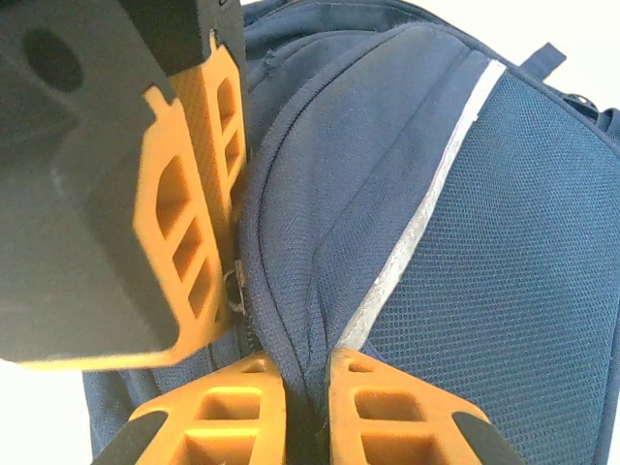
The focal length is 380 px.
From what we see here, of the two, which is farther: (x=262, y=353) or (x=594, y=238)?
(x=594, y=238)

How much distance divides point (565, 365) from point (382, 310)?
7.9 centimetres

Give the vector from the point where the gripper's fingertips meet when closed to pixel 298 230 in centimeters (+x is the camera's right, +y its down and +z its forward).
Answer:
(-0.4, -3.6, 0.5)

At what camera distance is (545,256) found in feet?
0.499

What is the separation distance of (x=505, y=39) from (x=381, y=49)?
0.831 ft

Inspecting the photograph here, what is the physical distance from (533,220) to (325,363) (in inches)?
4.72

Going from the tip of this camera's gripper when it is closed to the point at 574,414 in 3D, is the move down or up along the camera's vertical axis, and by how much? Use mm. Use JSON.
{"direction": "down", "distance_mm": 27}

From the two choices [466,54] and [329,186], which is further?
[466,54]

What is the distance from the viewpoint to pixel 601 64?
1.150 feet

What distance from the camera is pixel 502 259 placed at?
0.143 m

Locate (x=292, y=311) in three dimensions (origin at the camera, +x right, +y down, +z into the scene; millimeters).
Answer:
(-5, 18, 87)

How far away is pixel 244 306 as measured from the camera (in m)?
0.092

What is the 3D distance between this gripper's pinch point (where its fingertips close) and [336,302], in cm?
1.9

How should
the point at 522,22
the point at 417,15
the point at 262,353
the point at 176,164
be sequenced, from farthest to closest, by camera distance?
the point at 522,22, the point at 417,15, the point at 262,353, the point at 176,164

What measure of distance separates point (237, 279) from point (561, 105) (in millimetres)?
189

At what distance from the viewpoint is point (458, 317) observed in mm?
126

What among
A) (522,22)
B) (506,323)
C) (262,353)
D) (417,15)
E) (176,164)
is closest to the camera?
(176,164)

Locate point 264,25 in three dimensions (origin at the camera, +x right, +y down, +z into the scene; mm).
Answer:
(-21, -93, 170)

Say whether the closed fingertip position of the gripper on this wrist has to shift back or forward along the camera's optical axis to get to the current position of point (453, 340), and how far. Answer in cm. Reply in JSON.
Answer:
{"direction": "forward", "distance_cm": 2.8}

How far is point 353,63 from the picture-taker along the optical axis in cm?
14.0

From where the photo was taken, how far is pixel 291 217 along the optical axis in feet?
0.324

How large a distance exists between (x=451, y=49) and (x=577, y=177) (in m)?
0.084

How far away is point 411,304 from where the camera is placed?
0.118 metres

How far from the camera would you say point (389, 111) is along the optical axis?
0.465 ft

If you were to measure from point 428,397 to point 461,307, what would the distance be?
0.066 metres

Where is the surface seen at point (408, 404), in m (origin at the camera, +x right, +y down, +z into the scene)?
(0.018, 0.033, 0.072)
